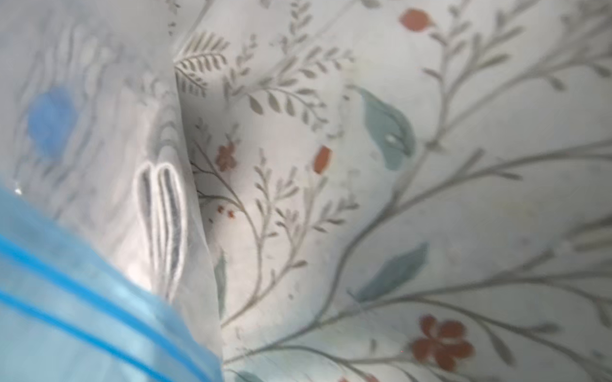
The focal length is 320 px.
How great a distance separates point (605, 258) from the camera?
0.098 m

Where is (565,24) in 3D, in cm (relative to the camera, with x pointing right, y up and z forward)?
(6.5, 4.0, 10.8)

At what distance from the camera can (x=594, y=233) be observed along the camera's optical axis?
0.099 meters

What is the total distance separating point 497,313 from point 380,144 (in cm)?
5.8

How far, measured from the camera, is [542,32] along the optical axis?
0.110m

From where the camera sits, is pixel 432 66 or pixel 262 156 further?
pixel 262 156

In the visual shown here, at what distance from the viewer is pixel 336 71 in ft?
0.439

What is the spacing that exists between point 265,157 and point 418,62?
0.062 m

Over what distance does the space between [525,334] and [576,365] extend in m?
0.011

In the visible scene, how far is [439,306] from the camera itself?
0.361 ft

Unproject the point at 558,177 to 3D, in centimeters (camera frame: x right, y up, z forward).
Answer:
(6.4, 0.2, 10.4)

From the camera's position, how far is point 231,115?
0.153 metres

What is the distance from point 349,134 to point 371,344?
7.0cm

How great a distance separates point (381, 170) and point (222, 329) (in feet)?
0.307

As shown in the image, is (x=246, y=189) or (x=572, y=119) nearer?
(x=572, y=119)

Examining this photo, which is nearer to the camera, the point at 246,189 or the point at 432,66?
the point at 432,66

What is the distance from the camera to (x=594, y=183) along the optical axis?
10.1cm

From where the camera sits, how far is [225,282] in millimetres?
144

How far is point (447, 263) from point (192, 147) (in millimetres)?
120

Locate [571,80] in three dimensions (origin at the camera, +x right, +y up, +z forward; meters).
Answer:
(0.066, 0.026, 0.106)

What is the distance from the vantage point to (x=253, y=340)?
135 millimetres
